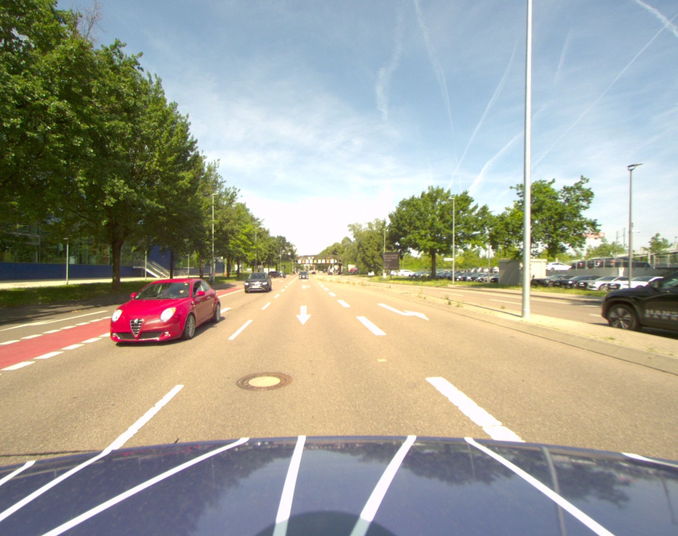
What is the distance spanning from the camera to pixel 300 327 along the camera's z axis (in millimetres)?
9263

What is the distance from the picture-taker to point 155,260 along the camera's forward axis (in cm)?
5697

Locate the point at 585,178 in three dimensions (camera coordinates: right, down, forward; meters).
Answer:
(18.50, -6.74, 27.21)

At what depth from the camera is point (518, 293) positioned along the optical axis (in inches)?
966

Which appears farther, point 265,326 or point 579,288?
point 579,288

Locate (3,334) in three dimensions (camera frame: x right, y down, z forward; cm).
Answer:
(-1001, 199, 857)

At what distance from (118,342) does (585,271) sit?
55.1 m

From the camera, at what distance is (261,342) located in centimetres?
760

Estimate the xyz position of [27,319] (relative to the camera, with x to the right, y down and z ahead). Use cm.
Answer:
(-1161, 193, 1083)

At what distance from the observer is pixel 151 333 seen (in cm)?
637

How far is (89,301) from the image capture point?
685 inches

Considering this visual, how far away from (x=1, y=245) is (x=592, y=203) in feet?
119

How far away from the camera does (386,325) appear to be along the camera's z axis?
9.46 m

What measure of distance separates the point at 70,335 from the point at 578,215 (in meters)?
31.1

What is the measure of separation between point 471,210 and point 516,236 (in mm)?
21991

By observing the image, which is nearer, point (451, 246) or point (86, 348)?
point (86, 348)

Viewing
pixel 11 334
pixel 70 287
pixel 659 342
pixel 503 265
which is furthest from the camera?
pixel 503 265

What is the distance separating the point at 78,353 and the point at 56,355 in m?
0.42

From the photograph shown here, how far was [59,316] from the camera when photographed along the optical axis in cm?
1228

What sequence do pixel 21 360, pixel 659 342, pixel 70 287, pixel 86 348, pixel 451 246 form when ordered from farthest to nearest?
pixel 451 246 > pixel 70 287 > pixel 659 342 > pixel 86 348 > pixel 21 360

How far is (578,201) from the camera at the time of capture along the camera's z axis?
26026mm

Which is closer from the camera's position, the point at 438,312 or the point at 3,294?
the point at 438,312

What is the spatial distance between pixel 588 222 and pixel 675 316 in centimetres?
2299
